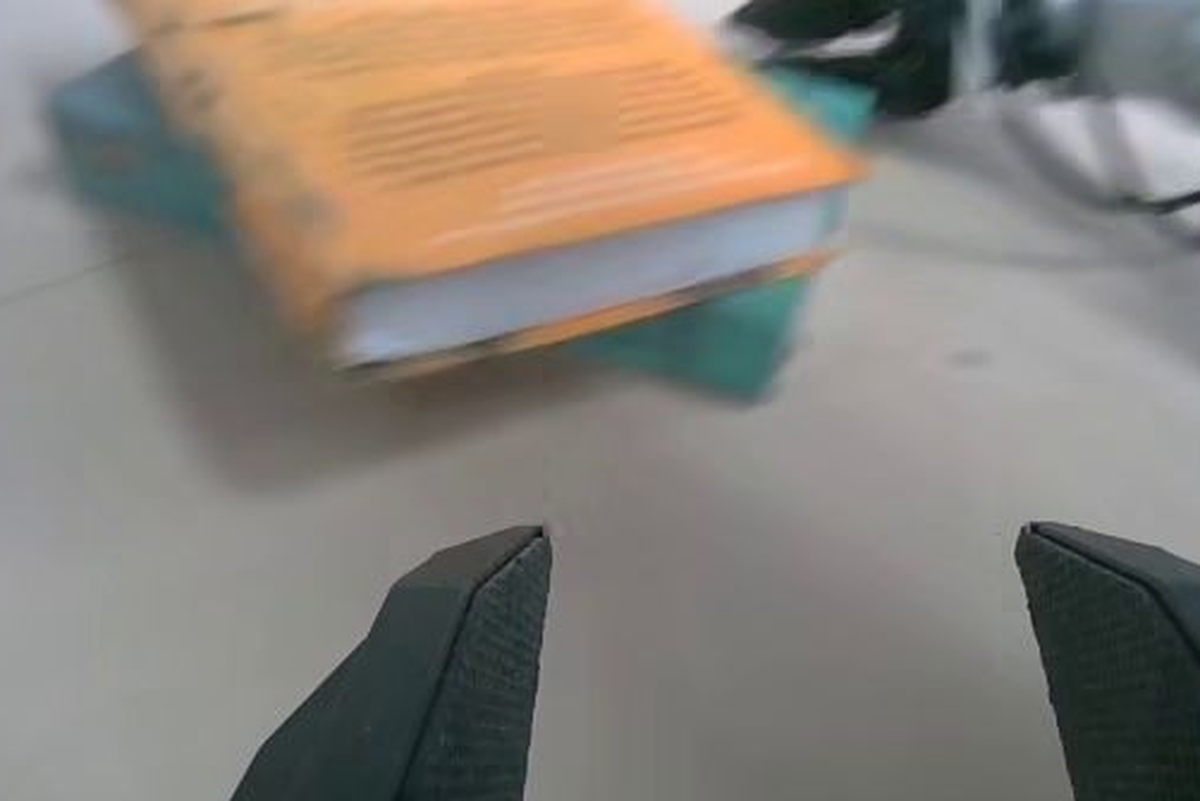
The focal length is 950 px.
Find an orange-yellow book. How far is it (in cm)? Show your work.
Pixel: (474, 144)
Opposite edges: (209, 145), (833, 145)
Size in pixels = 833 - 209 = 624 px
Actual size ~ 16.8 cm
Depth = focal length * actual size / size in pixels = 950 * 16.8 / 624 = 25.6 cm
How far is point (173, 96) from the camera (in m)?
0.26
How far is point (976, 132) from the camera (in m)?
0.42
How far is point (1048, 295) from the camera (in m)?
0.34
